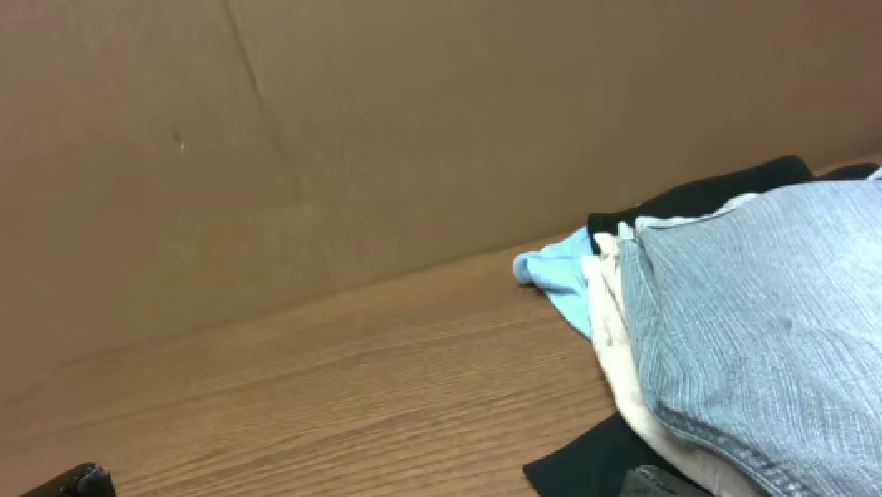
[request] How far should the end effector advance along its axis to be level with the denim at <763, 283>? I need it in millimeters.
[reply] about 215 mm
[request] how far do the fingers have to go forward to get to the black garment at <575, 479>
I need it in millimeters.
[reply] about 163 mm
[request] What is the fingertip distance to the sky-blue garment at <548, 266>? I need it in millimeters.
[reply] about 441 mm
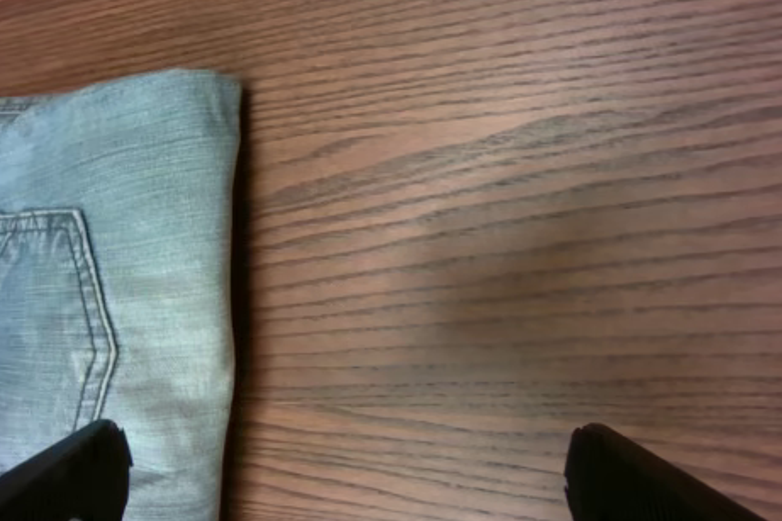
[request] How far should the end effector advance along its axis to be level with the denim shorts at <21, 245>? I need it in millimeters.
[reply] about 166 mm
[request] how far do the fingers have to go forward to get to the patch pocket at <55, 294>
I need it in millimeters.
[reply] about 147 mm
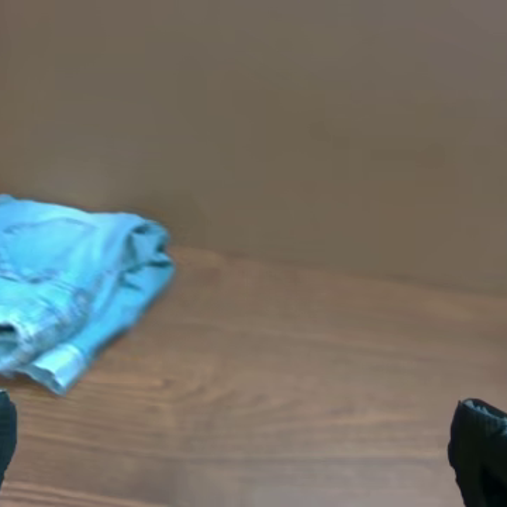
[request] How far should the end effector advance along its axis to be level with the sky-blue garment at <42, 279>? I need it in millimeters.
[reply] about 340 mm
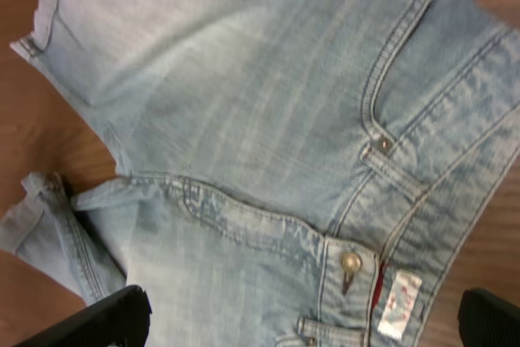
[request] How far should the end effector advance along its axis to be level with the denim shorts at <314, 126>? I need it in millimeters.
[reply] about 189 mm
